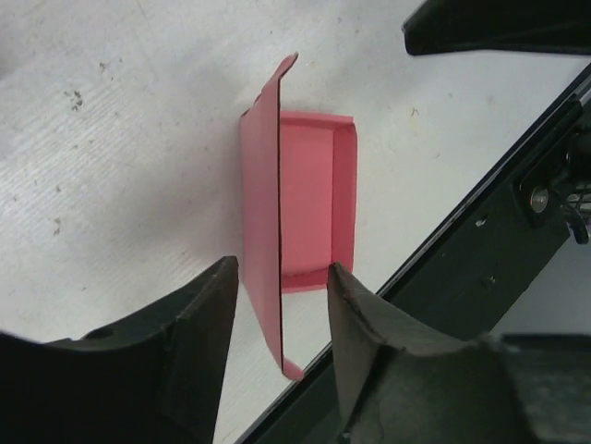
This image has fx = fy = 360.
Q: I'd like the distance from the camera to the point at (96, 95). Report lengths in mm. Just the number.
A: 223
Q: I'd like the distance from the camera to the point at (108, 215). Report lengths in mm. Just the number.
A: 235
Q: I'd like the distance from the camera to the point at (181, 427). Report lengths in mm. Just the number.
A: 84
